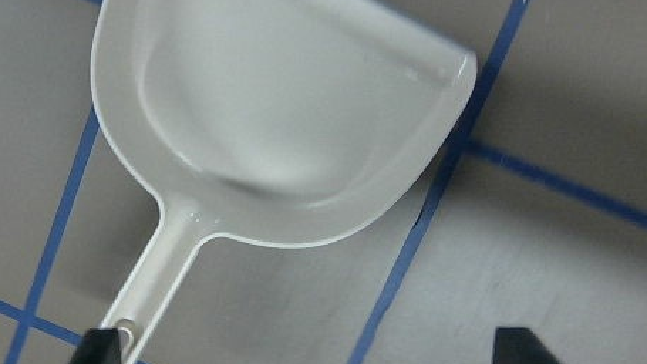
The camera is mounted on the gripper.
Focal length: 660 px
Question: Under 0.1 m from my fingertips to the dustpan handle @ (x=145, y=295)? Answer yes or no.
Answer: No.

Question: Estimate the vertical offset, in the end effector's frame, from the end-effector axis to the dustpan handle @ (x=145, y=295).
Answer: 0.080 m down.

